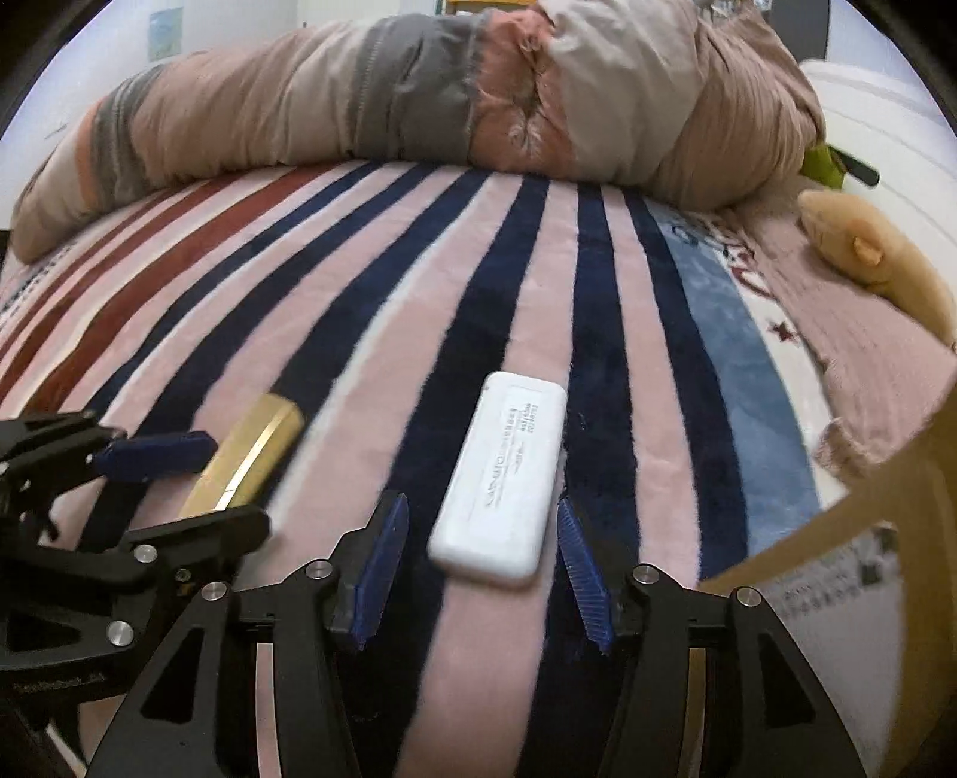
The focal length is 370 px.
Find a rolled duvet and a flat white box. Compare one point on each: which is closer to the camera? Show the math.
Rolled duvet: pixel (449, 96), depth ≈ 30.7 cm
Flat white box: pixel (503, 473), depth ≈ 12.5 cm
Comparison: 12.5 < 30.7
Closer to the camera: flat white box
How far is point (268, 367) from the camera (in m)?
0.16
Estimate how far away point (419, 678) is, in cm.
9.1
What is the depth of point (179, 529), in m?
0.08
